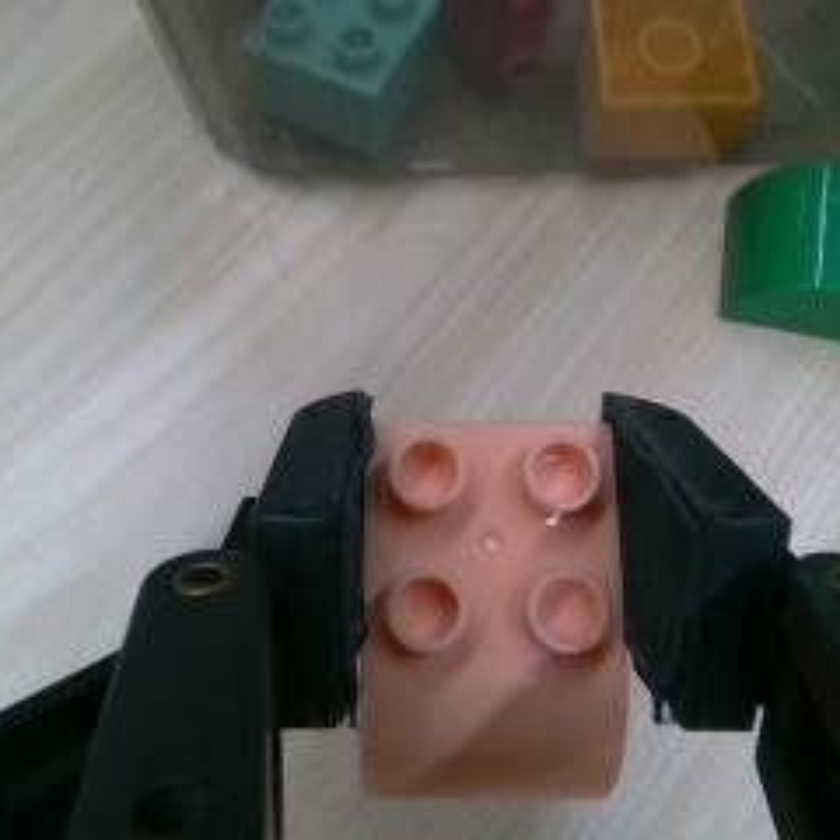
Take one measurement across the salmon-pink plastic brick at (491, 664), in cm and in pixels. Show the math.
Actual size ≈ 4.5 cm
Endpoints: (491, 421), (491, 796)
Size in the image = 796 − 421 = 375 px
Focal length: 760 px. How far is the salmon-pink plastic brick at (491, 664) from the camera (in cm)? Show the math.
Depth = focal length × actual size ÷ size in the image = 760 × 4.5 ÷ 375 = 9.1 cm
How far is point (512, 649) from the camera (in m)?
0.091
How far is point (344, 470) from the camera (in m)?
0.086
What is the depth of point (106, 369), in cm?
15.9
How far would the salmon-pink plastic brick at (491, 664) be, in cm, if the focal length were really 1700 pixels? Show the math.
Depth = focal length × actual size ÷ size in the image = 1700 × 4.5 ÷ 375 = 20.4 cm
